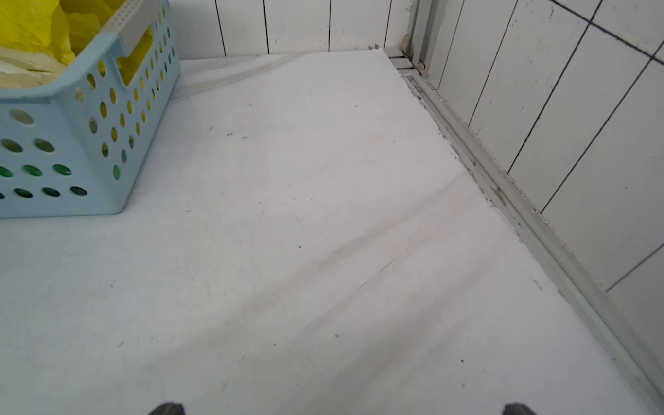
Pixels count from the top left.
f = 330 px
Query: Tell me the distance from the camera to pixel (304, 197).
Result: ~9.5 inches.
Query: Is it more than 20 inches from the camera to pixel (560, 148)?
Result: No.
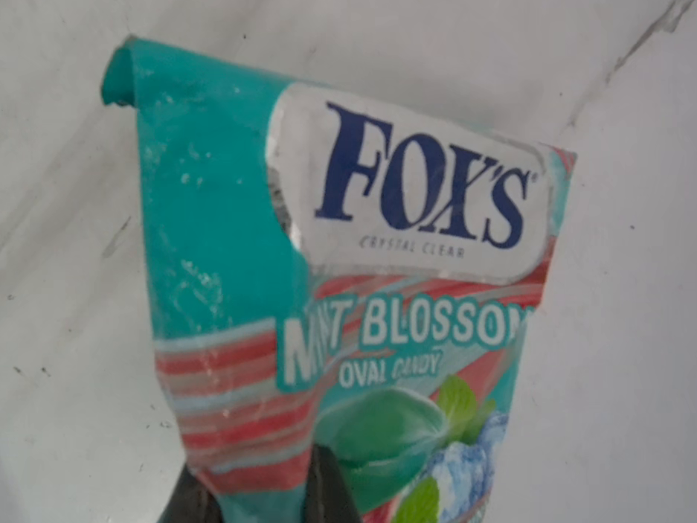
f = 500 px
Query: Tell me the distance from the camera to pixel (13, 35).
Result: ~5.8 inches.
Query: Is it more than 2 inches from the camera to pixel (265, 138)?
Result: Yes.
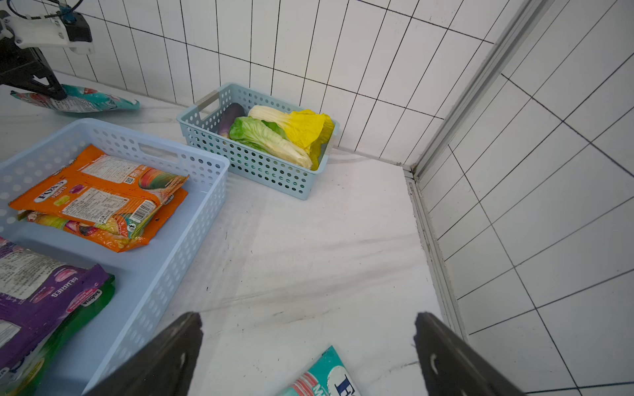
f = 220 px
Query: Tell me the distance from the camera to pixel (454, 129).
Result: ~21.4 inches.
Query: Is it more than 5 inches from the camera to pixel (554, 361)?
Result: Yes.
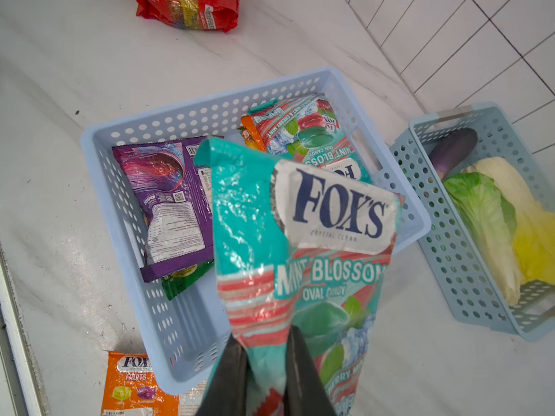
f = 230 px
Query: Tell me the distance from the camera to pixel (368, 302).
Result: ~4.3 inches.
Query: Is it more than 5.9 inches from the camera to pixel (17, 213)?
Result: Yes.
